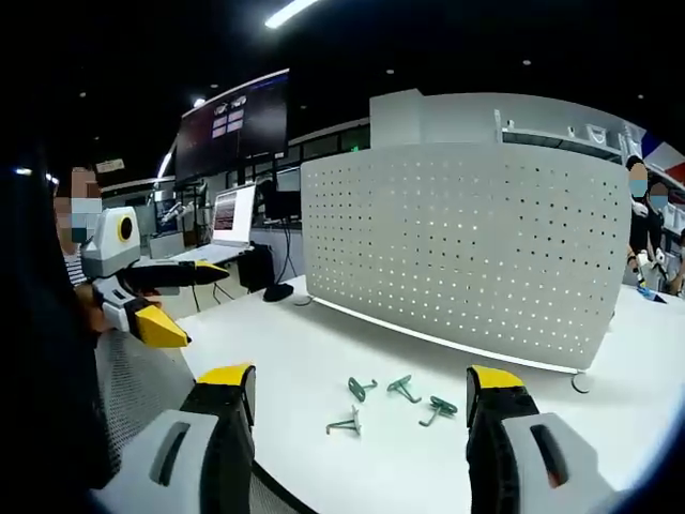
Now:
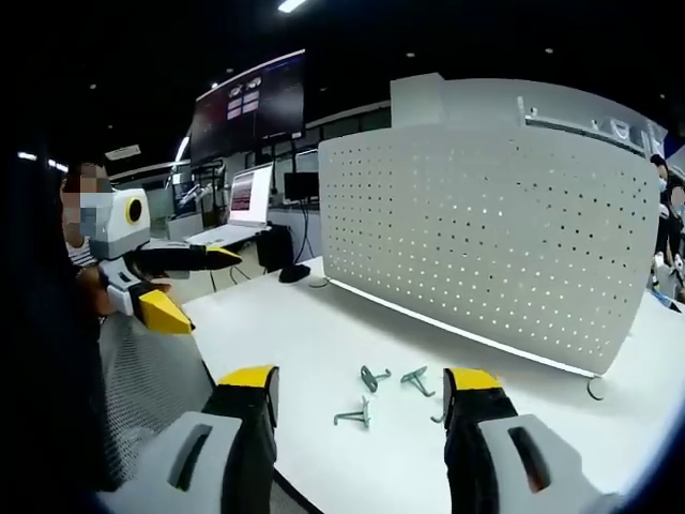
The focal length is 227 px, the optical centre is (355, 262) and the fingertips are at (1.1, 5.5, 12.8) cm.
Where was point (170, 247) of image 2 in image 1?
[160, 264]
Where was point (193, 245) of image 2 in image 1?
[181, 262]
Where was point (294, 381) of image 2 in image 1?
[282, 394]
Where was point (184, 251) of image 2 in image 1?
[174, 267]
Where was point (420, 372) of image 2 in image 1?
[405, 380]
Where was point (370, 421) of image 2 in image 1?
[361, 429]
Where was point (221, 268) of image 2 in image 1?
[210, 283]
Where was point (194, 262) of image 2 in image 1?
[184, 278]
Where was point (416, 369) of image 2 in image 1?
[401, 378]
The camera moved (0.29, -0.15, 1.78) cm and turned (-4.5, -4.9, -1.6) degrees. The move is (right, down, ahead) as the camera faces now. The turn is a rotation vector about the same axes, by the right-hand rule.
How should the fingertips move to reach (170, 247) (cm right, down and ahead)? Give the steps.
Same point in image 1: (160, 264)
Lens distortion: too large to triangulate
Depth ≈ 19.5 cm
Right of the camera ≈ -21.2 cm
Down from the camera ≈ -1.7 cm
From the fingertips = (right, down, depth) - fingertips = (-21.2, -1.7, 19.5) - (1.1, 5.5, 12.8) = (-22.3, -7.2, 6.7) cm
Would closing now pinch that exact spot? no
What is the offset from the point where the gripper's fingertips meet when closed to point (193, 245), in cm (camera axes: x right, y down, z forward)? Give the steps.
Same point in image 1: (181, 262)
Lens distortion: too large to triangulate
Depth ≈ 21.9 cm
Right of the camera ≈ -19.4 cm
Down from the camera ≈ -2.0 cm
From the fingertips = (right, down, depth) - fingertips = (-19.4, -2.0, 21.9) - (1.1, 5.5, 12.8) = (-20.5, -7.5, 9.1) cm
Would closing now pinch that exact spot? no
